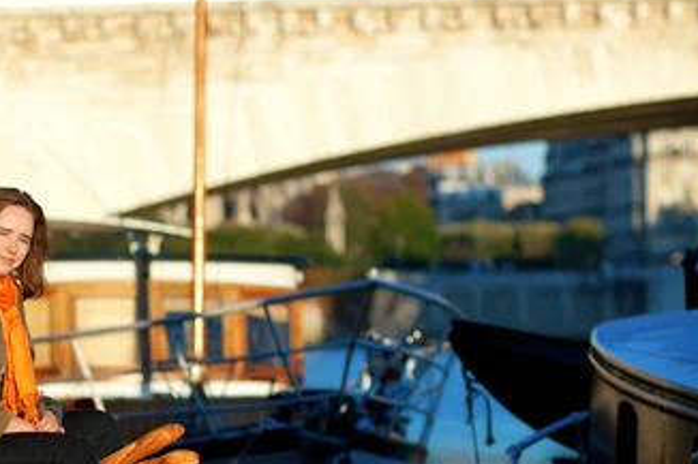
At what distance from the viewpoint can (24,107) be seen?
28.7 metres

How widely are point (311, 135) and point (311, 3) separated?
179 centimetres

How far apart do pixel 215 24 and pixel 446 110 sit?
324 centimetres

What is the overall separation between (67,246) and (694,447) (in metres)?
30.5

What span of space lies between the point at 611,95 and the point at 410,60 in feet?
8.72

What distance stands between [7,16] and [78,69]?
1143 millimetres

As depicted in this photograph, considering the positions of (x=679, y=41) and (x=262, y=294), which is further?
(x=679, y=41)

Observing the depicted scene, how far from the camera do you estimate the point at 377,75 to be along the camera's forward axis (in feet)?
94.2

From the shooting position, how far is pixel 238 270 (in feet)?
61.8

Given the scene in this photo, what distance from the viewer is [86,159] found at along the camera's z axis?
29137 mm

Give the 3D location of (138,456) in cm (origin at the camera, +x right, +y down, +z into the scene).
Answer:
(-65, 69, 669)

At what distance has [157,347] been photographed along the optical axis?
58.9 ft

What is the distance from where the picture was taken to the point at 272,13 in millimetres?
28536

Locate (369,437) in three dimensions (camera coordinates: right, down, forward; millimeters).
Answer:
(147, 1485, 15787)

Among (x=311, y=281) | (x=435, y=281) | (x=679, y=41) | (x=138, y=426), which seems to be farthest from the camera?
(x=435, y=281)

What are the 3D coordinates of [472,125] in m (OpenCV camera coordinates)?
(1.63, -1.42, 29.06)

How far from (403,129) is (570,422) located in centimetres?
1656

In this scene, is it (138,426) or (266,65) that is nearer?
(138,426)

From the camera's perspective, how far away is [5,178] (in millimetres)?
29215

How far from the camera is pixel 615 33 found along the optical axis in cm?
2849

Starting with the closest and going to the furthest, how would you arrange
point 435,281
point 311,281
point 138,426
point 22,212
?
point 22,212 → point 138,426 → point 311,281 → point 435,281

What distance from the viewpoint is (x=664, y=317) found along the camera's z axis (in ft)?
43.8

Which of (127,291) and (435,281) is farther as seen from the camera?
(435,281)
